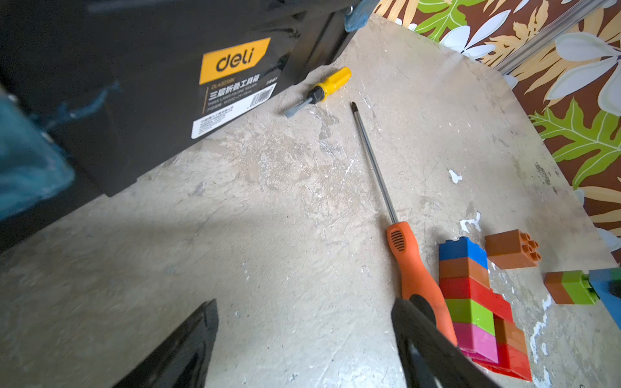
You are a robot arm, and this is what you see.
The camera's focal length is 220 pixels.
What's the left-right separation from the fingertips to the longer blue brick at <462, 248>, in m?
Right 0.161 m
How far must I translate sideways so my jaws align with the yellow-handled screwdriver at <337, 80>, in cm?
Right 3.4 cm
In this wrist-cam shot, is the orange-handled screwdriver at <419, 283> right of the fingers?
Yes
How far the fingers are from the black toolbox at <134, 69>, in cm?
10.7 cm
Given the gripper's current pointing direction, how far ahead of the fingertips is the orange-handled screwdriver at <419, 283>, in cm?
7.0 cm
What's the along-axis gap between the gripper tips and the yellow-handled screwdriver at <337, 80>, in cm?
22.0 cm
